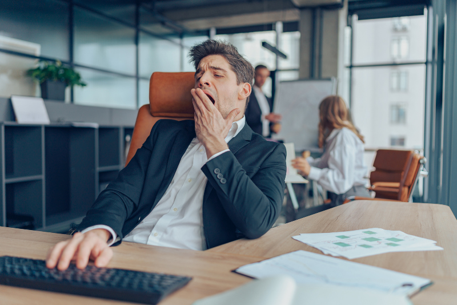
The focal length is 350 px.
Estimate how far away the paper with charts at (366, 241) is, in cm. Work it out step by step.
Endpoints: (292, 236), (442, 249)
Physical span ≈ 38.4 cm
Apparent span = √((442 - 292)² + (249 - 236)²) = 151 px
Distance = focal length · physical span / apparent span = 350 · 38.4 / 151 = 89.0 cm
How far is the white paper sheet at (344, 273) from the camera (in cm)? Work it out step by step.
Endpoints: (245, 265), (428, 284)
Physical span ≈ 34.9 cm
Apparent span = √((428 - 245)² + (284 - 265)²) = 184 px
Distance = focal length · physical span / apparent span = 350 · 34.9 / 184 = 66.4 cm
